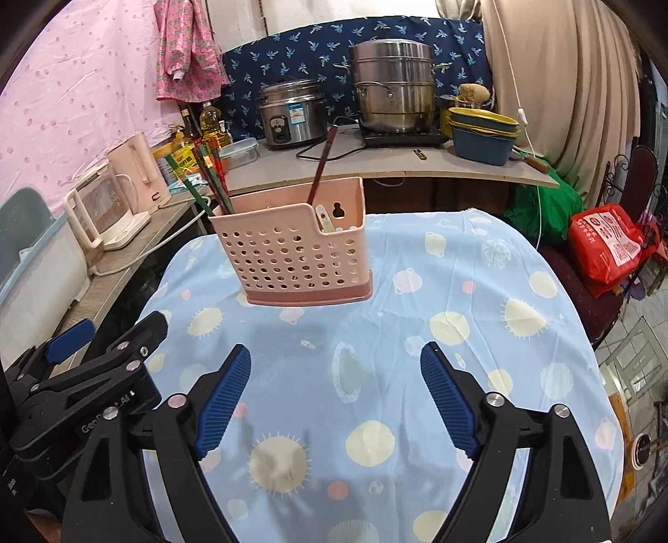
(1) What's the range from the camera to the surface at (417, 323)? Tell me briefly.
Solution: Roughly 29.7 cm.
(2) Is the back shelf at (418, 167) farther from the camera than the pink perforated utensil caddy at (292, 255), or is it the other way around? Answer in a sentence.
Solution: The back shelf lies farther out.
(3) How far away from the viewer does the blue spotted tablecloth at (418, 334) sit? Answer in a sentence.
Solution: It's about 28.7 cm away.
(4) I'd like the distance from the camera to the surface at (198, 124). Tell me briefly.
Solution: About 103.3 cm.
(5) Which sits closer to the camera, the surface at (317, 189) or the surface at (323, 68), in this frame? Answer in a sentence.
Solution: The closer one is the surface at (317, 189).
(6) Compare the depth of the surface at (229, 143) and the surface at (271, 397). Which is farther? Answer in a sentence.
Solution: My answer is the surface at (229, 143).
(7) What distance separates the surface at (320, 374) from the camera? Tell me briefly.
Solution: Looks like 27.4 cm.
